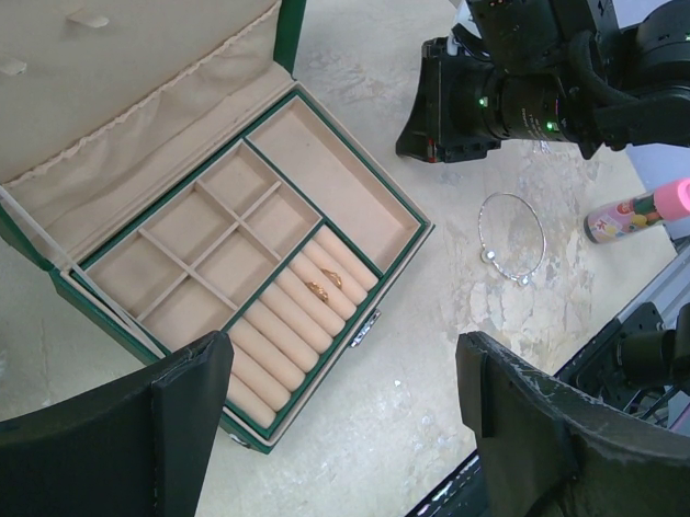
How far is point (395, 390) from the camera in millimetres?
418

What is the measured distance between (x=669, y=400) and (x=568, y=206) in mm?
283

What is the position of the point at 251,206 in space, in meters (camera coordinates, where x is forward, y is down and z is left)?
(0.355, -0.038, 0.068)

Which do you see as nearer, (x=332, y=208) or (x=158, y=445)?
(x=158, y=445)

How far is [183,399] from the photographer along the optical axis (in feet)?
0.36

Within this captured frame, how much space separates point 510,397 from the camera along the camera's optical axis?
0.10m

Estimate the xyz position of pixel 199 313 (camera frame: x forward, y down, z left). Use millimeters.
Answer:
(321, 37, 97)

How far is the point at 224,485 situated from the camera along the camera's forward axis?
341 millimetres

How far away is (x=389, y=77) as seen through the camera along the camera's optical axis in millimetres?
508

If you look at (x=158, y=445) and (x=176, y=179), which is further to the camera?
(x=176, y=179)

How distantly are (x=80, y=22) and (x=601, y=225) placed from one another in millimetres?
567

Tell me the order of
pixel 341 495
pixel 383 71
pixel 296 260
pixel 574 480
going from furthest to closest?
pixel 383 71 > pixel 341 495 > pixel 296 260 > pixel 574 480

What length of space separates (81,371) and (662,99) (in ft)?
1.28

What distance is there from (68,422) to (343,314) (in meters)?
0.28

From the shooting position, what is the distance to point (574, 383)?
50.5 centimetres

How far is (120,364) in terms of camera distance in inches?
13.06

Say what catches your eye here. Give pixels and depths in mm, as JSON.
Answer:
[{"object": "small pink-capped cylinder", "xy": [649, 210], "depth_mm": 516}]

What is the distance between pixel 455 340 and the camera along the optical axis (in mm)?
459
